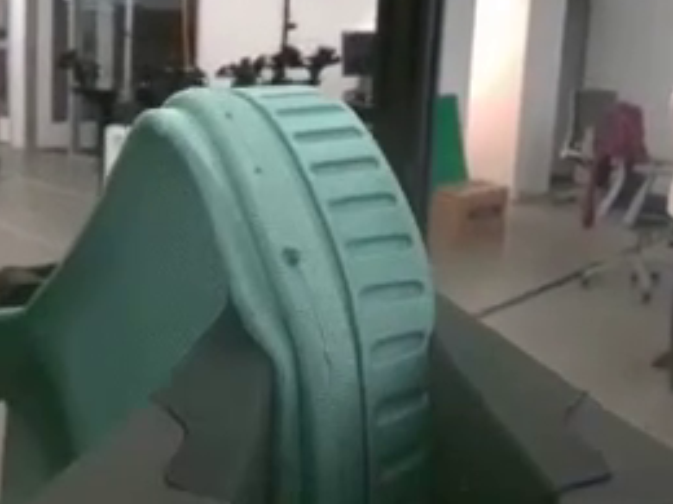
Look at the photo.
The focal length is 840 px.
[INFO] sensor-to-pixel 449,350 distance: 9 cm
[INFO] pixel 443,420 depth from viewpoint: 9 cm
[INFO] line length pixel 71,109 to pixel 449,350: 621 cm
[INFO] excess range of pixel 73,109 relative to pixel 601,350: 150 cm
[INFO] distance from camera to pixel 71,109: 589 cm
[INFO] depth at pixel 604,497: 6 cm
